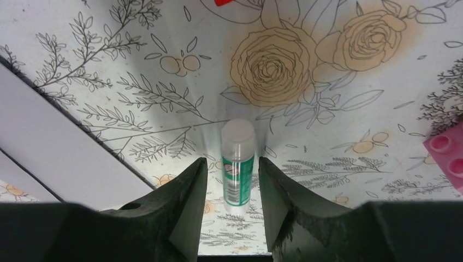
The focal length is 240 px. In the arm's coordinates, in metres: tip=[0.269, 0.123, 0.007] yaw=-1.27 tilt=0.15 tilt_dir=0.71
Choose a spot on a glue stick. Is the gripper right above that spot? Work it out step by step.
Glue stick: pixel (238, 135)
Spot straight below the gripper: (232, 162)
Error right in the picture ~ 0.004 m
Error up in the picture ~ 0.026 m
Picture right, in the arm's axes = (cos(yaw), sin(yaw)) = (cos(-1.27), sin(-1.27)) = (0.296, -0.955)
Picture up, in the arm's axes = (-sin(yaw), cos(yaw)) = (0.955, 0.296)
Move = error right * picture right + error up * picture up = 0.004 * (0.296, -0.955) + 0.026 * (0.955, 0.296) = (0.026, 0.004) m
Target = tip + move = (0.269, 0.123) + (0.026, 0.004) = (0.295, 0.127) m
Length of the move = sqrt(0.026**2 + 0.004**2) = 0.026 m
Lined up (within 0.02 m)? 0.026 >= 0.02, so no
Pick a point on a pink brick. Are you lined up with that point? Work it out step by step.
Pink brick: pixel (444, 144)
Spot straight below the gripper: (232, 162)
Error right in the picture ~ 0.114 m
Error up in the picture ~ 0.024 m
Picture right, in the arm's axes = (cos(yaw), sin(yaw)) = (cos(-1.27), sin(-1.27)) = (0.296, -0.955)
Picture up, in the arm's axes = (-sin(yaw), cos(yaw)) = (0.955, 0.296)
Move = error right * picture right + error up * picture up = 0.114 * (0.296, -0.955) + 0.024 * (0.955, 0.296) = (0.057, -0.102) m
Target = tip + move = (0.269, 0.123) + (0.057, -0.102) = (0.326, 0.021) m
Length of the move = sqrt(0.057**2 + (-0.102)**2) = 0.117 m
Lined up (within 0.02 m)? 0.117 >= 0.02, so no
